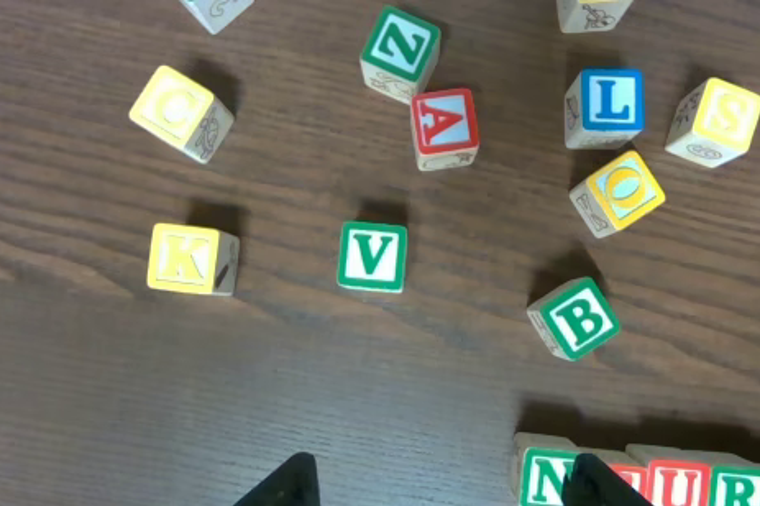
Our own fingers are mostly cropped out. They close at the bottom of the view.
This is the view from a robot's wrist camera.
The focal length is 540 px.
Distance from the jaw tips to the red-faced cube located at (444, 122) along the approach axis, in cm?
Around 19.0 centimetres to go.
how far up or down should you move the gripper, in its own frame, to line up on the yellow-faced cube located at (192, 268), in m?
Move 0.023 metres down.
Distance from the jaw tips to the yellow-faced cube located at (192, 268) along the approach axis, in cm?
Around 15.2 centimetres to go.
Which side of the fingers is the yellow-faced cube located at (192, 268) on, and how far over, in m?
Just about 0.112 metres to the left.
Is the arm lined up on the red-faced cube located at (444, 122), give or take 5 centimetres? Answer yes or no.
yes
